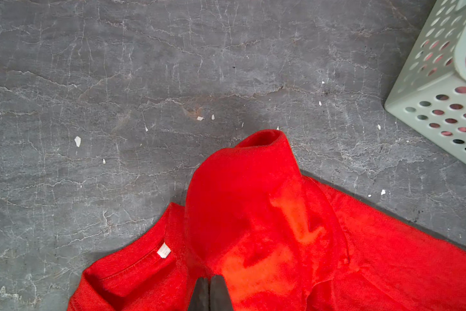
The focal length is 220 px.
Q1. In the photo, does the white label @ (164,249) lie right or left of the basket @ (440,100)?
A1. Left.

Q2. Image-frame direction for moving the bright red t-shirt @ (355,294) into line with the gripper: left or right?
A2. Left.

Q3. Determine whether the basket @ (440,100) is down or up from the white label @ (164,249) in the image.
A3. Up.

